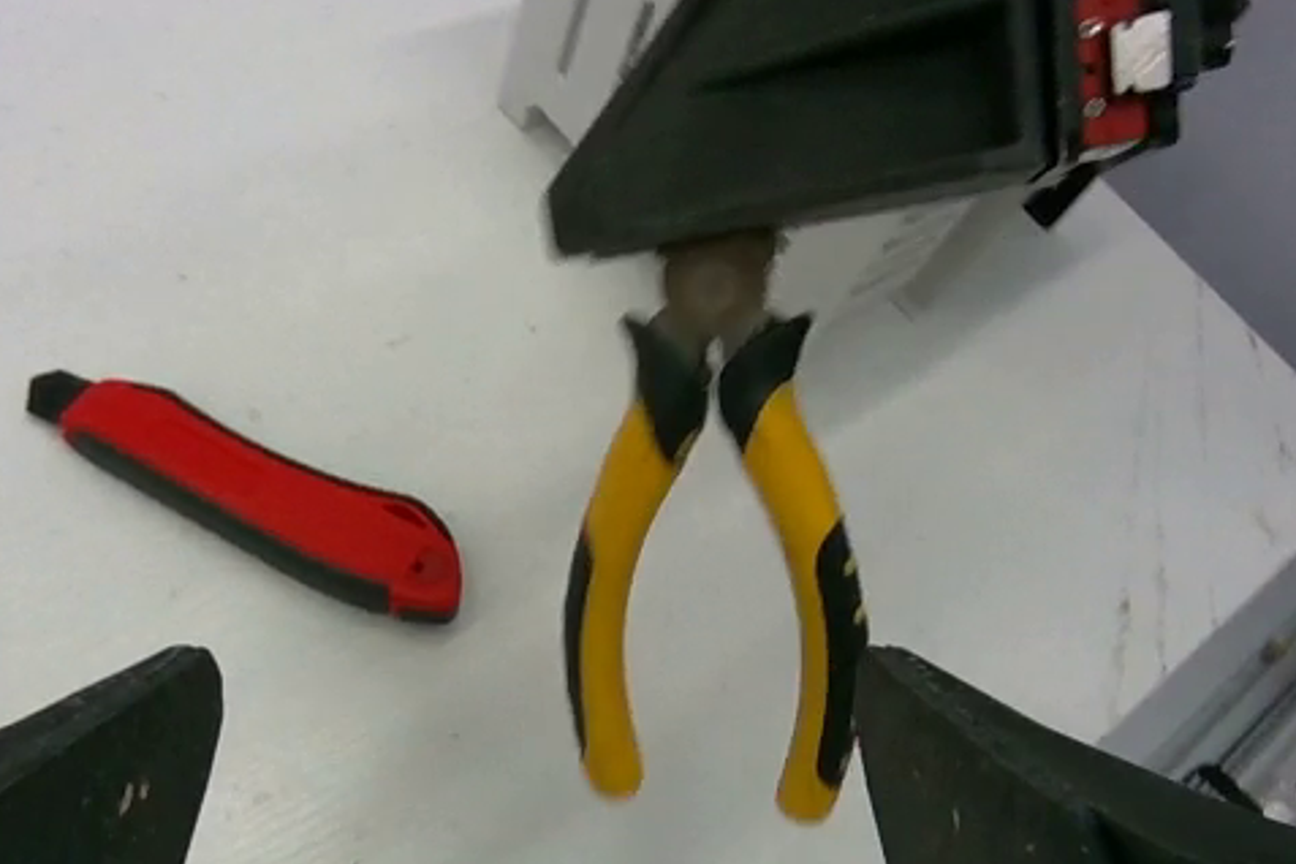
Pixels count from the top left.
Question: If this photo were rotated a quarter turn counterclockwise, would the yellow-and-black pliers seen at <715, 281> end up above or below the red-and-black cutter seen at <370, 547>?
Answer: above

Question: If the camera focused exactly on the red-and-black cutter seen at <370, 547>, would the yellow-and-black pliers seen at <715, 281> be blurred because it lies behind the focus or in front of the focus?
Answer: in front of the focus

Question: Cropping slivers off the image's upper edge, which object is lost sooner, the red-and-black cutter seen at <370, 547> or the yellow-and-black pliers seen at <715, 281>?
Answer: the yellow-and-black pliers

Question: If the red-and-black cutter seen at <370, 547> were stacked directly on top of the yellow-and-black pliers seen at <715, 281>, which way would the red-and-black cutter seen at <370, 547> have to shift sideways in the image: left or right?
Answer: right

